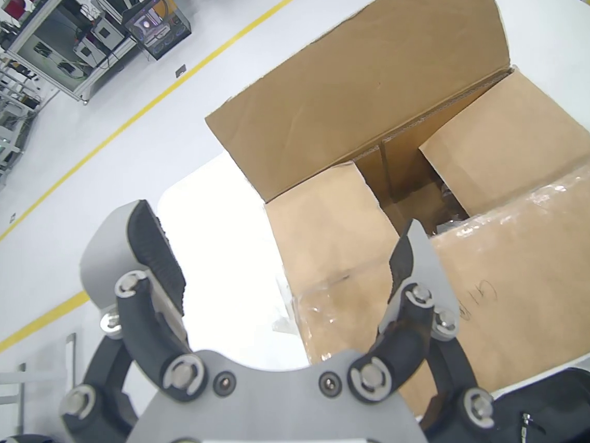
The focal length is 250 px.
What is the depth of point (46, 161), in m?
2.71
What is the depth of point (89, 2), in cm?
252.9
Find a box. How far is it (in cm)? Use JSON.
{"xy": [428, 49], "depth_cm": 23.3}
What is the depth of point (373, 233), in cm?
24.1
